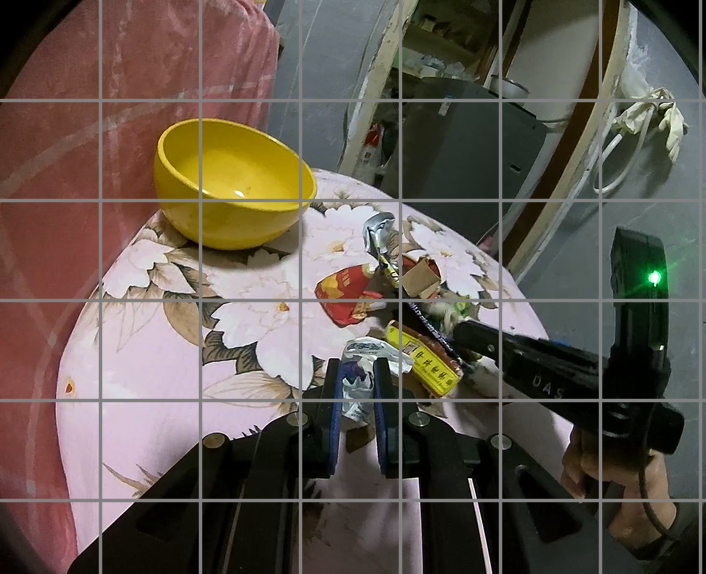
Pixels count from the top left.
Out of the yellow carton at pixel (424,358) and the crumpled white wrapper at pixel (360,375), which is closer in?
The crumpled white wrapper

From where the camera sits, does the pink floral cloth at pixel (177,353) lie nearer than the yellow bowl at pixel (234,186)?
Yes

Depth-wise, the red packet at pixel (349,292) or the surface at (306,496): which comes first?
The surface at (306,496)

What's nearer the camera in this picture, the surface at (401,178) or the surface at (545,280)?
The surface at (545,280)

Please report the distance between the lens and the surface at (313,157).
59.4 centimetres

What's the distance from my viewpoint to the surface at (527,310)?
29.8 centimetres

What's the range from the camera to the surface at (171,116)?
15.8 centimetres

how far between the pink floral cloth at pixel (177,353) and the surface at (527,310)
36.3 centimetres

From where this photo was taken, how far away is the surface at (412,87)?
116.7 centimetres

